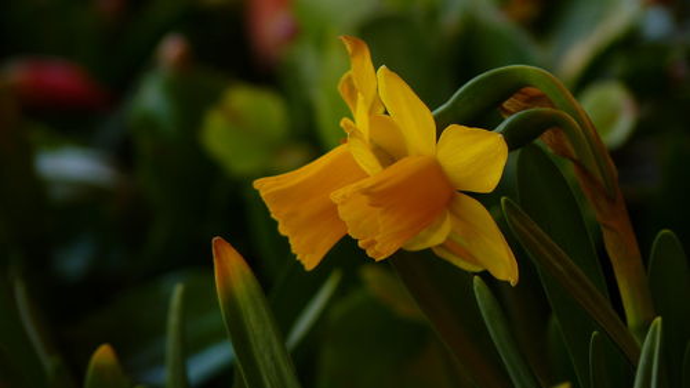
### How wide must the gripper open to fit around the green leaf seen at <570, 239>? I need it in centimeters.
1.4 cm

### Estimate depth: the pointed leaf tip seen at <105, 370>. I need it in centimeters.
34.3 cm

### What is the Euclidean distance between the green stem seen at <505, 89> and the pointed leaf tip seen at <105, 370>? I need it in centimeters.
12.0 cm

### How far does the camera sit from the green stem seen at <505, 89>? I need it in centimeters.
30.3 cm

